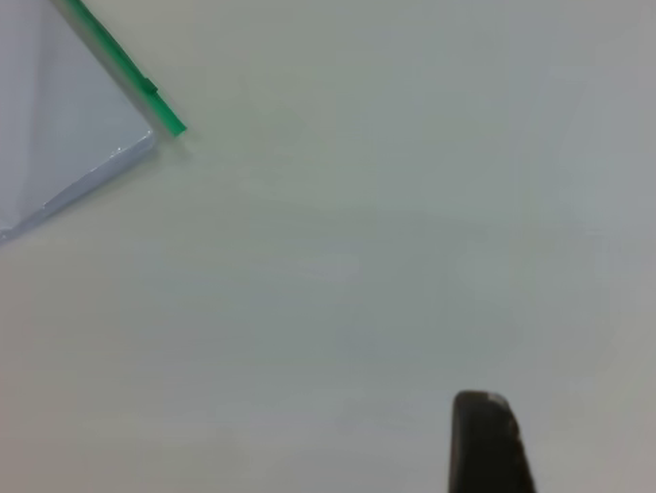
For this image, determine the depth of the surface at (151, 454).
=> 18.1 inches.
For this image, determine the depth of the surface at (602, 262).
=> 20.9 inches.
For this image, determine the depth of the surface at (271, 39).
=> 24.0 inches.
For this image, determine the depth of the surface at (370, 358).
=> 19.3 inches.
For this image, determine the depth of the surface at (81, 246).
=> 20.5 inches.
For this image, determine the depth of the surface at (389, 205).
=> 21.4 inches.
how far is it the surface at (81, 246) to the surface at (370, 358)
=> 7.7 inches.
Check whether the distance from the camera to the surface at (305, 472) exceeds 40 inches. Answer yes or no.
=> No.
